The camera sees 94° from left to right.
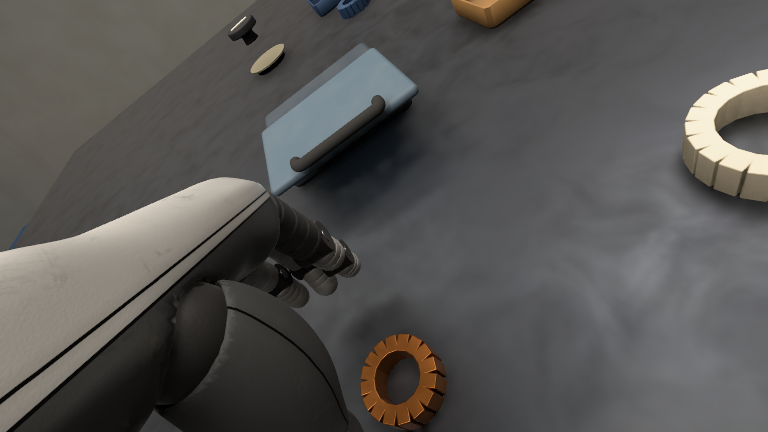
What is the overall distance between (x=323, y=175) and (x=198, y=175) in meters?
0.333

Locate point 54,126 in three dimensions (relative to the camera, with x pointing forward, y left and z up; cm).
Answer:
(316.3, 288.9, 78.5)

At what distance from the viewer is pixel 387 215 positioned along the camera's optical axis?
13.76 inches

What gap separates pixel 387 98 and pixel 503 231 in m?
0.171

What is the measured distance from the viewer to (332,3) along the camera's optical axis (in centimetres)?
80.8

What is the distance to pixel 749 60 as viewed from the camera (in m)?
0.256

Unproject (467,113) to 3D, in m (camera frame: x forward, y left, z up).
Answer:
(0.377, -0.087, 0.107)

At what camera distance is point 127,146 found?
1058 millimetres

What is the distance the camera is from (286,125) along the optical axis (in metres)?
0.433

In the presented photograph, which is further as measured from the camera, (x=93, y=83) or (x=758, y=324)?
(x=93, y=83)

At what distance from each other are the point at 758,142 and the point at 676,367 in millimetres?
153

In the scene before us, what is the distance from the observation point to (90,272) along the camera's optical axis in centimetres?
7.6

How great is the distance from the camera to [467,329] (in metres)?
0.247

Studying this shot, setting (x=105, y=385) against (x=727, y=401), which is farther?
(x=727, y=401)

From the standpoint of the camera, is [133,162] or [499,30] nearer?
[499,30]

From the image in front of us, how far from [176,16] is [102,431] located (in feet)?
12.277

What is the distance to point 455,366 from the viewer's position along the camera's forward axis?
0.237 metres

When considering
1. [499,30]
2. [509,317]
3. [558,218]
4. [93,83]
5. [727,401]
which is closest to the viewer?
[727,401]

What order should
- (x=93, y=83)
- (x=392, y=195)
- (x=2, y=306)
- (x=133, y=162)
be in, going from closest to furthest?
1. (x=2, y=306)
2. (x=392, y=195)
3. (x=133, y=162)
4. (x=93, y=83)

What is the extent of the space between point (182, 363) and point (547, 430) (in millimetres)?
191

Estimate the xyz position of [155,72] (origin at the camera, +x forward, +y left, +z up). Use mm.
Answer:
(3161, 2002, 1258)

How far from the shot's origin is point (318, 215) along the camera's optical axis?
40.5 cm

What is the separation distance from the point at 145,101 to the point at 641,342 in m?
1.594
